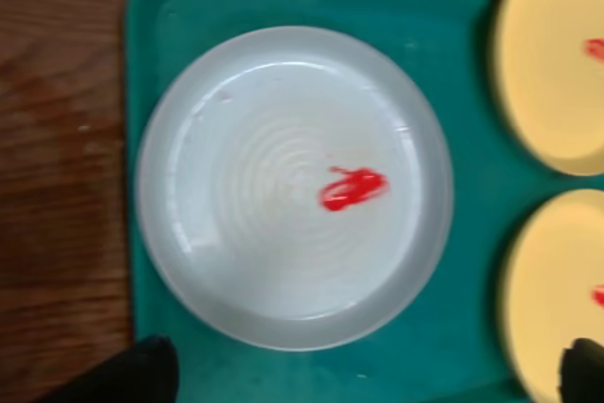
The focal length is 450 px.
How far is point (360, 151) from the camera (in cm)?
28.9
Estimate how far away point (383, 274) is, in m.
0.293
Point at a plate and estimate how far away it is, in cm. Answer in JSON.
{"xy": [292, 183], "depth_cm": 27.1}
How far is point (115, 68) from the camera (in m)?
0.237
